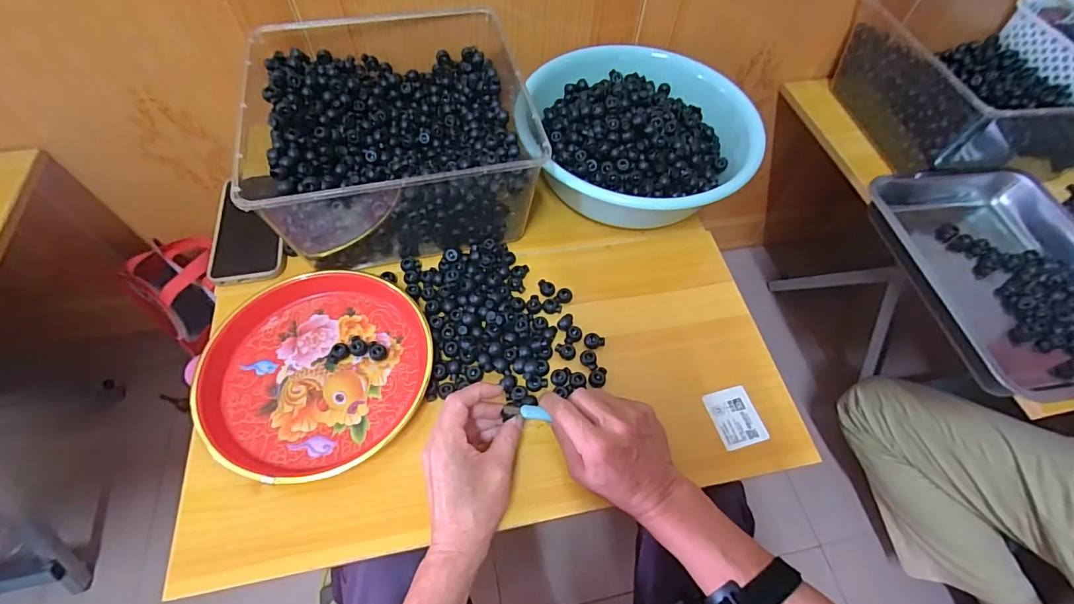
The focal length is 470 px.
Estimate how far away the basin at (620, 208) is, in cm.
61.9
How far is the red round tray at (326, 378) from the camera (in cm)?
48.5
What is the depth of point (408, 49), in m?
0.50
